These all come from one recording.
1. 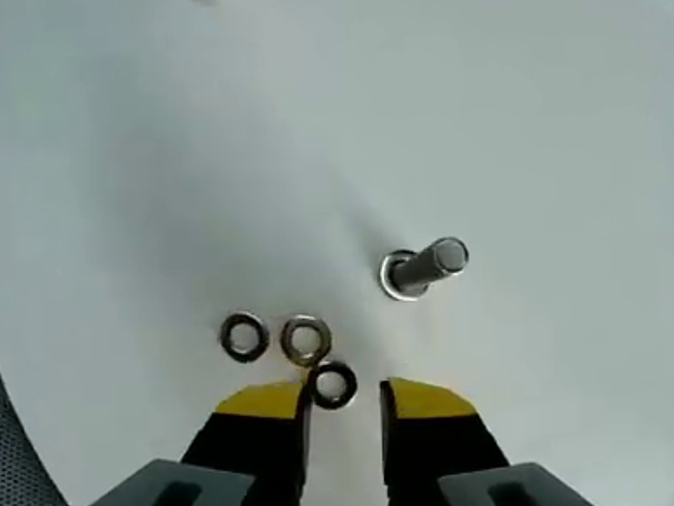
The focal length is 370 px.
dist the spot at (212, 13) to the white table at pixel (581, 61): 21.5 centimetres
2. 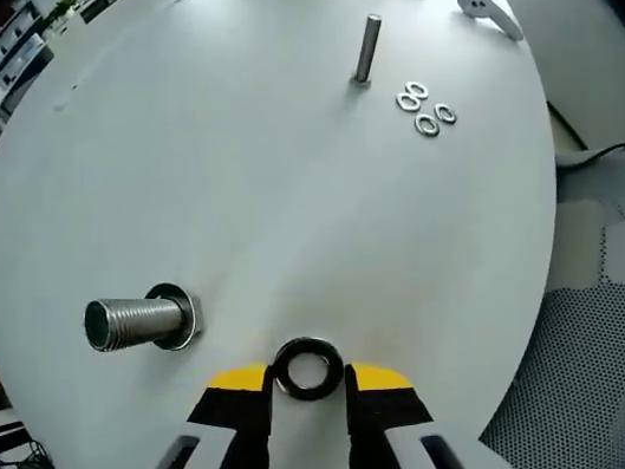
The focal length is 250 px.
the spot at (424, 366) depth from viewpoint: 11.5 centimetres
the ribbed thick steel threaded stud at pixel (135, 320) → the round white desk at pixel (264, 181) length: 9.9 centimetres
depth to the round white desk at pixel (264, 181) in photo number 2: 14.0 centimetres
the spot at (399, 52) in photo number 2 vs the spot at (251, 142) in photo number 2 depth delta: 2.9 centimetres
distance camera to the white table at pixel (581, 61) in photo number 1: 16.2 centimetres
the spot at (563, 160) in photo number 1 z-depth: 15.1 centimetres
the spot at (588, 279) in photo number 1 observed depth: 14.2 centimetres
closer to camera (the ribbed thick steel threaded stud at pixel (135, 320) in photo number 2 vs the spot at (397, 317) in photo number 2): the ribbed thick steel threaded stud at pixel (135, 320) in photo number 2
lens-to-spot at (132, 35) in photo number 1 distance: 15.5 centimetres
